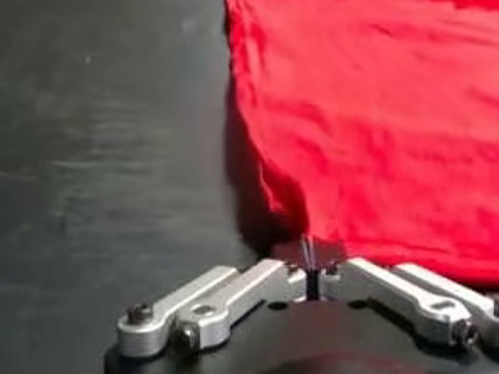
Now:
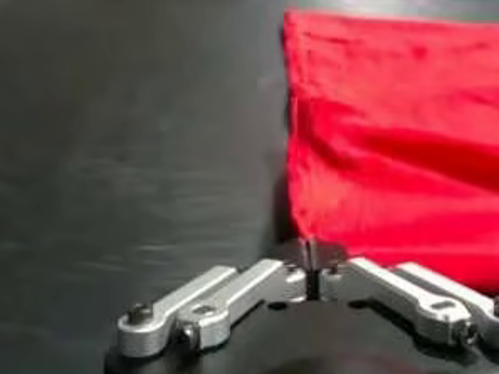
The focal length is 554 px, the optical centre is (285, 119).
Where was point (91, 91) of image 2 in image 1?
[16, 20]
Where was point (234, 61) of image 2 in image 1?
[163, 4]
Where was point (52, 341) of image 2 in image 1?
out of view
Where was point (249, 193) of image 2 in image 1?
[167, 124]
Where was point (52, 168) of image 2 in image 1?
out of view
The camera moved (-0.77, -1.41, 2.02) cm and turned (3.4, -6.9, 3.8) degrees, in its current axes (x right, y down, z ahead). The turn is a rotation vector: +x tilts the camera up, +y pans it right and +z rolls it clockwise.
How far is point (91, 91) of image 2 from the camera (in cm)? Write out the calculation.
In image 1: (16, 20)
Lens distortion: small
With the camera's turn undone = (16, 20) rotated by (-3.4, 6.9, -3.8) degrees = (91, 72)
Parallax in y = 72 - 91 = -19 px
Pixels from centre = 72 - 119 = -47 px
Depth = (focal length * move down - pixels from centre * move ahead) / parallax = (554 * (-1.41) - (-47) * 2.02) / (-19) = (-781.14 - (-94.94)) / (-19) = -686.2 / (-19) = 36.1 cm
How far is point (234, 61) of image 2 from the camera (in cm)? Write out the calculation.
In image 1: (163, 4)
Lens distortion: small
With the camera's turn undone = (163, 4) rotated by (-3.4, 6.9, -3.8) degrees = (226, 46)
Parallax in y = 46 - 61 = -15 px
Pixels from centre = 46 - 119 = -73 px
Depth = (focal length * move down - pixels from centre * move ahead) / parallax = (554 * (-1.41) - (-73) * 2.02) / (-15) = (-781.14 - (-147.46)) / (-15) = -633.68 / (-15) = 42.2 cm
